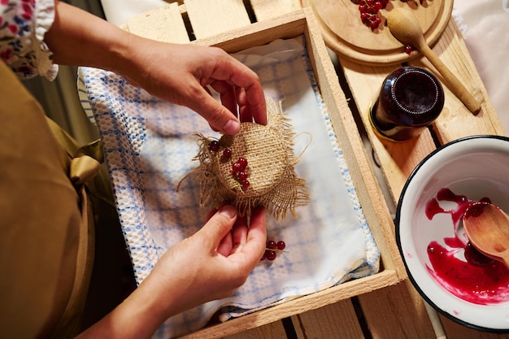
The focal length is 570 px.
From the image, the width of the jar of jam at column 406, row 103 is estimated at 0.075 m.
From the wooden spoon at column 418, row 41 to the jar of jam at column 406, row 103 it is 0.108 m.
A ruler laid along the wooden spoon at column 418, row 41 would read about 0.176 m.
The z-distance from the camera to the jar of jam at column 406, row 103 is 0.691 m.
